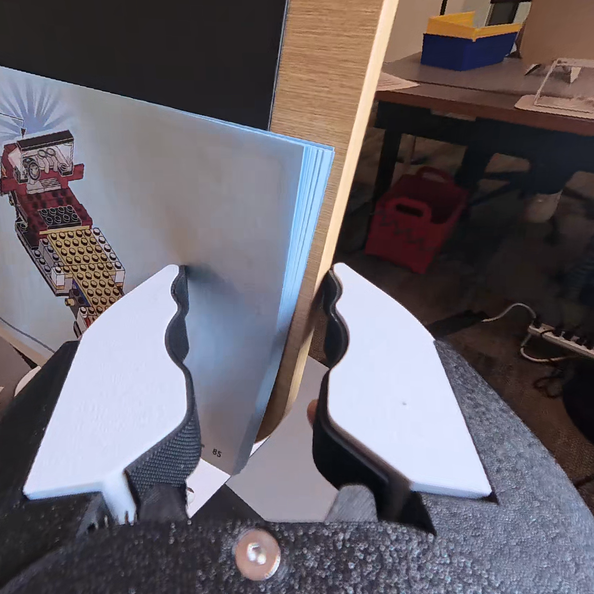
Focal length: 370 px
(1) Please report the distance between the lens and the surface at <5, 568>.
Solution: 4.7 cm
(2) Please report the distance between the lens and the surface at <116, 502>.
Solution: 6.1 cm
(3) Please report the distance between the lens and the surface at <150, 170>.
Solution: 12.5 cm
